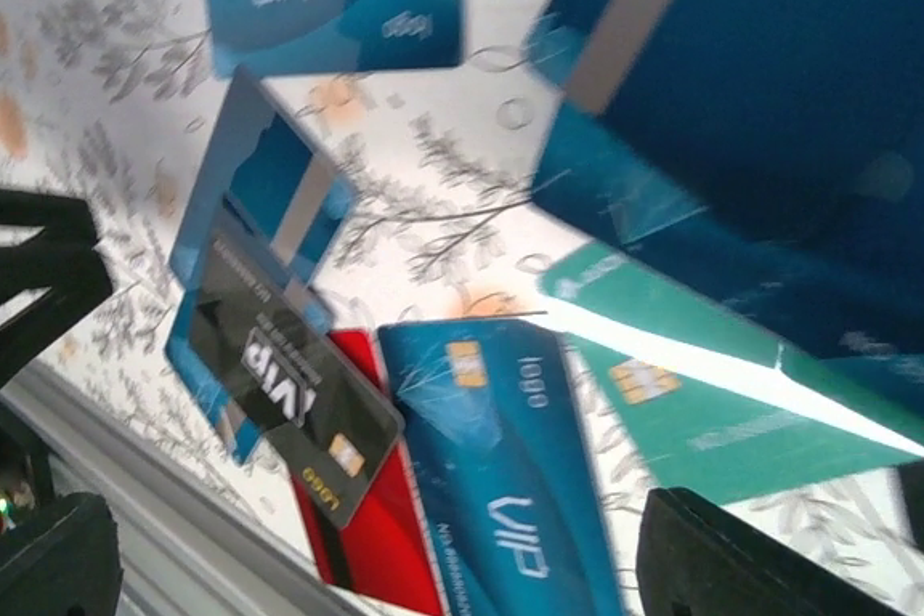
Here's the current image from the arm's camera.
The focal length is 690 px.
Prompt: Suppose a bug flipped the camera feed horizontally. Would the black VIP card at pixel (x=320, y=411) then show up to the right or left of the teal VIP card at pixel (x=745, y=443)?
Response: right

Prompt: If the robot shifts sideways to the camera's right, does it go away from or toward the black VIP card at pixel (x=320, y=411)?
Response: away from

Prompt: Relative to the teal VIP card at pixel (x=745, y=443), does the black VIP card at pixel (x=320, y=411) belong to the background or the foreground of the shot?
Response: the background

